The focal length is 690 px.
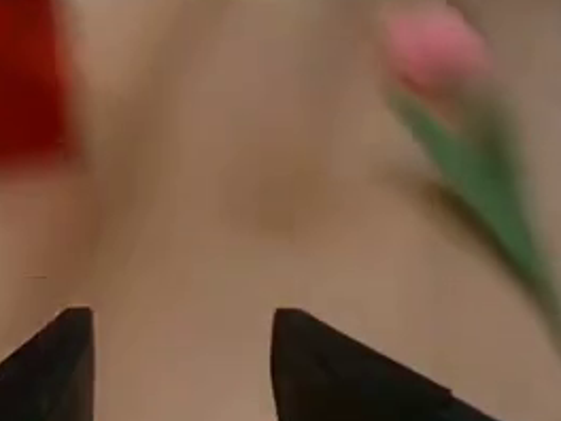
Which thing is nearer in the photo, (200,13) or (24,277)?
(24,277)

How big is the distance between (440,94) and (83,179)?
18.8 cm

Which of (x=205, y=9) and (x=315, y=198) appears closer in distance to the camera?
(x=315, y=198)

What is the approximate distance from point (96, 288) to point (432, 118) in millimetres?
189

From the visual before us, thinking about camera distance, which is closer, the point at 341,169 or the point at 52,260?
the point at 52,260

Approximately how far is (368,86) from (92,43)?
0.141 metres

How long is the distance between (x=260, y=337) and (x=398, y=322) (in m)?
0.055

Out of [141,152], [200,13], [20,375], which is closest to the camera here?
[20,375]

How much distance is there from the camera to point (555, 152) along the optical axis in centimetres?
36.0

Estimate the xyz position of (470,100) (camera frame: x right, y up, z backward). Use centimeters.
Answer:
(9.1, 5.4, -37.1)

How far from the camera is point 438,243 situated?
0.306m

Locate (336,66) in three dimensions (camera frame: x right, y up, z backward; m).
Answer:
(0.027, 0.073, -0.368)

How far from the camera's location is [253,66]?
355mm

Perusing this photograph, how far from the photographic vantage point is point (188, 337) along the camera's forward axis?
0.250m

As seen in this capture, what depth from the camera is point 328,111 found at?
0.344 metres

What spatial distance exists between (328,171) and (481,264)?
7.3 cm

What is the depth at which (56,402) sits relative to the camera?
7.0 cm

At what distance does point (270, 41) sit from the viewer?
1.215 ft

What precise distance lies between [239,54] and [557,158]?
0.521ft

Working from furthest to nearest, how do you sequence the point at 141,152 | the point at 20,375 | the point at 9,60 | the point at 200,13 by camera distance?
the point at 200,13, the point at 141,152, the point at 9,60, the point at 20,375

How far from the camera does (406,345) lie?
10.66 inches

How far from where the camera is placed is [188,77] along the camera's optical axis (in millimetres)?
339

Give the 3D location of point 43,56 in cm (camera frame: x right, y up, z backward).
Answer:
(-8.8, 5.8, -24.7)
